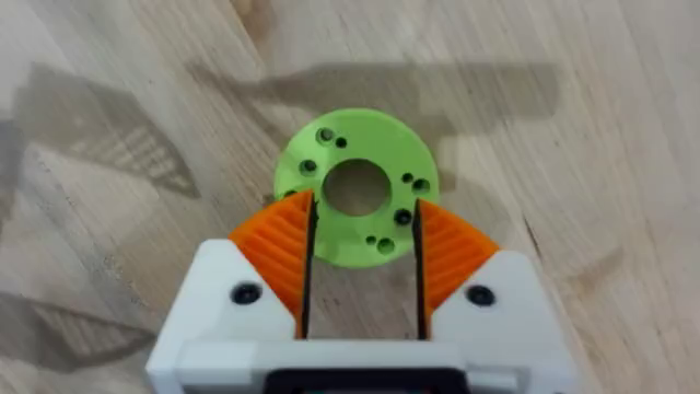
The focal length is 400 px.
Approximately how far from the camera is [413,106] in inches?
9.08

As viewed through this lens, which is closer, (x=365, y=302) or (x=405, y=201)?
(x=405, y=201)

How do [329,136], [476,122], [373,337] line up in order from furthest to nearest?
[373,337]
[476,122]
[329,136]

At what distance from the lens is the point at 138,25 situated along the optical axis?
8.59 inches

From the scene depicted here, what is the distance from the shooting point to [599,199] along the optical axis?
243mm

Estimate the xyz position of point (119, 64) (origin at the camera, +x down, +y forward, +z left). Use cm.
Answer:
(-7.1, 22.2, 13.0)

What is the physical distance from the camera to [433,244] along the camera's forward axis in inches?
6.79

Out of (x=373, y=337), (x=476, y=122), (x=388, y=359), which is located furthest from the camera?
(x=373, y=337)

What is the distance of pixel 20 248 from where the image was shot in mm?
239

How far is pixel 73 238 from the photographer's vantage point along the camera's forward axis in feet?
0.783

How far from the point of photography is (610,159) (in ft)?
0.785

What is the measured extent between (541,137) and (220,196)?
0.632 feet

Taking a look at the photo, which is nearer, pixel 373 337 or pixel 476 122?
pixel 476 122

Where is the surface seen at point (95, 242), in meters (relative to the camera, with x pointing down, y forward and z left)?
(0.031, 0.239, 0.155)

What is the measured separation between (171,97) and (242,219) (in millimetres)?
80

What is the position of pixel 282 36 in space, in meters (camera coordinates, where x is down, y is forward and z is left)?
(-0.086, 0.222, 0.040)

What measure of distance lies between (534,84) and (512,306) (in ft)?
0.480

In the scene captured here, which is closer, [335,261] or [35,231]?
[335,261]

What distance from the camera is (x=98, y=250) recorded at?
240mm

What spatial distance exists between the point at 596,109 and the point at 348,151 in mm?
150

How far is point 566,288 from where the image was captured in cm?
25.3

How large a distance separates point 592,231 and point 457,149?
100 millimetres

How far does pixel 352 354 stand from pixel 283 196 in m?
0.117
